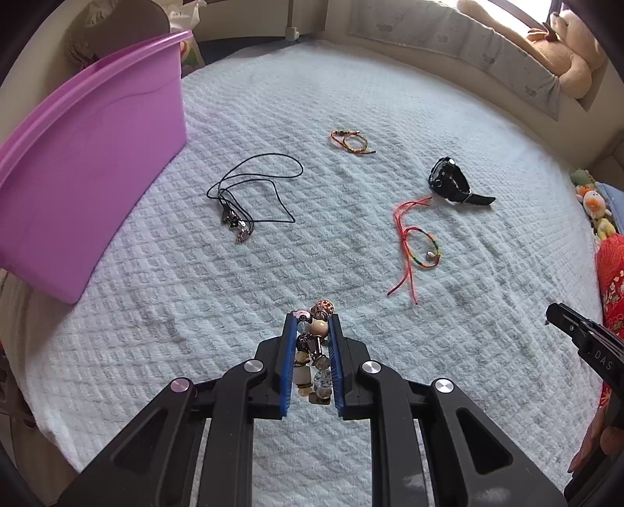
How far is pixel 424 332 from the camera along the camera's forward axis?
20.5cm

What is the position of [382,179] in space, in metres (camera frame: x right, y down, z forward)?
(0.095, -0.111, 0.303)

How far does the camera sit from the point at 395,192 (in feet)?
0.961

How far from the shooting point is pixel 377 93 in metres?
0.465

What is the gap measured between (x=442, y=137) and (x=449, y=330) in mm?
397

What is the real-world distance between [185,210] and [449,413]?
11.39 inches

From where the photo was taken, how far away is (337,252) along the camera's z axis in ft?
0.786

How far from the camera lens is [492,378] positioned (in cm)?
18.2

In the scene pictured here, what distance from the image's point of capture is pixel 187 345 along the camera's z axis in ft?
0.581

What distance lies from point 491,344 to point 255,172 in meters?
0.351

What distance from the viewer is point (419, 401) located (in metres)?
0.062

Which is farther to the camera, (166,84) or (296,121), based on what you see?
(296,121)

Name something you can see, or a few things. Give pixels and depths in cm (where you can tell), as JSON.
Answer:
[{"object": "purple bin", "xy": [78, 156]}, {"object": "black watch", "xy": [452, 181], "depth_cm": 27.8}, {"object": "pale blue bedspread", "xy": [351, 98], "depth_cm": 42.3}, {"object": "black cord necklace", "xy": [254, 187]}, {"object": "small orange braided bracelet", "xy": [351, 141]}]

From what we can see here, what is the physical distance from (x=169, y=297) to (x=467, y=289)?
31.3cm

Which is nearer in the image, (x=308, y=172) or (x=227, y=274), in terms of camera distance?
(x=227, y=274)

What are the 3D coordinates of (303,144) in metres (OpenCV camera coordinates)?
(-0.013, -0.168, 0.317)

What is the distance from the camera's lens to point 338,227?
0.255m

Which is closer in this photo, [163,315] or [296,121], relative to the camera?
[163,315]
